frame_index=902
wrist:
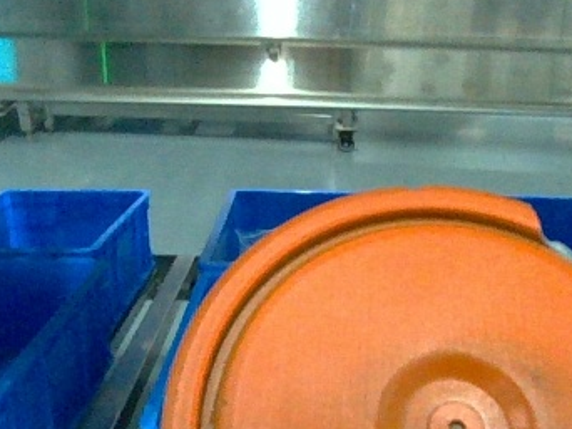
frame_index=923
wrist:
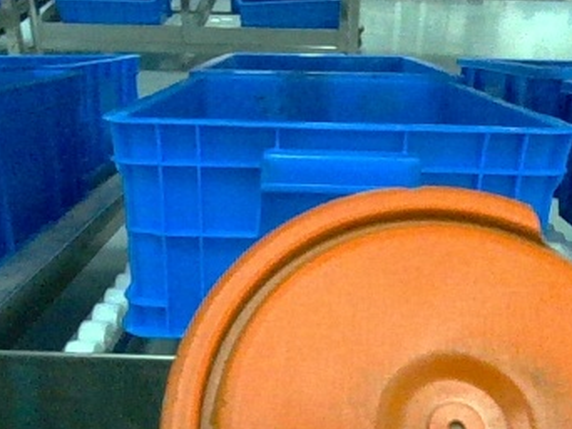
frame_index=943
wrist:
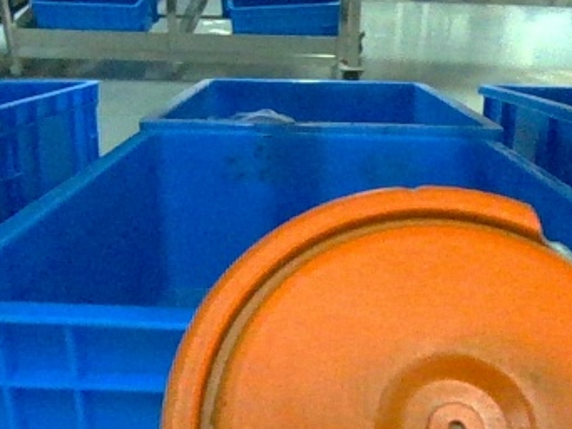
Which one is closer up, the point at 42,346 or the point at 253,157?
point at 42,346
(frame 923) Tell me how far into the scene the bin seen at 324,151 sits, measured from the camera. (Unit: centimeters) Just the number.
44
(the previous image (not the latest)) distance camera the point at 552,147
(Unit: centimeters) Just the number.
45
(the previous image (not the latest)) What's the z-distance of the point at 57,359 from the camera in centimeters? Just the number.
43
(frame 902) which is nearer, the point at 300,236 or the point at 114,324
point at 300,236
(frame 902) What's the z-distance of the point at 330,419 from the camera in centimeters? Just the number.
6
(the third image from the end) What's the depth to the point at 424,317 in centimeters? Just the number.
6
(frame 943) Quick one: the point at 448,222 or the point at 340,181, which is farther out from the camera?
point at 340,181
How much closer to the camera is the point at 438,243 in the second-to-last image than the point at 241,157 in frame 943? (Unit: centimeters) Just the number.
57
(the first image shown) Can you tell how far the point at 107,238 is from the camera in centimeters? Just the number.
110
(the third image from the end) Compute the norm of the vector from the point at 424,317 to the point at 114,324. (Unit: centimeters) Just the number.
108
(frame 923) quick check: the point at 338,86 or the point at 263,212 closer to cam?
point at 263,212
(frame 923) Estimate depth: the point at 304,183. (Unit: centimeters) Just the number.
44
